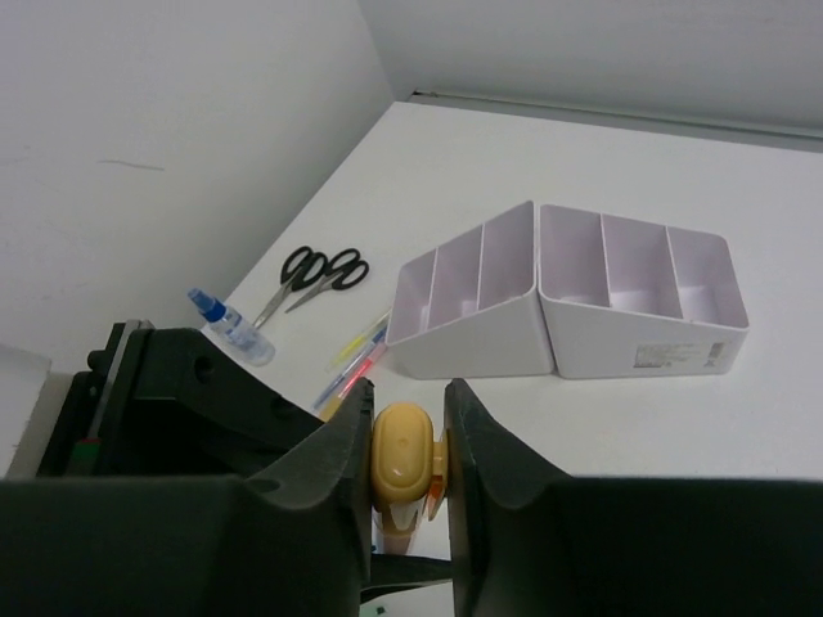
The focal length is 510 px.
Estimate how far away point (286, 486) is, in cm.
7.3
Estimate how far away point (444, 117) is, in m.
0.737
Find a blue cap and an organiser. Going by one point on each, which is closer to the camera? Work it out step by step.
Blue cap: pixel (212, 309), depth ≈ 50.8 cm
Organiser: pixel (598, 295), depth ≈ 39.7 cm
Compare the depths: 39.7 < 50.8
Closer: organiser
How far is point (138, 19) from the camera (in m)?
0.567
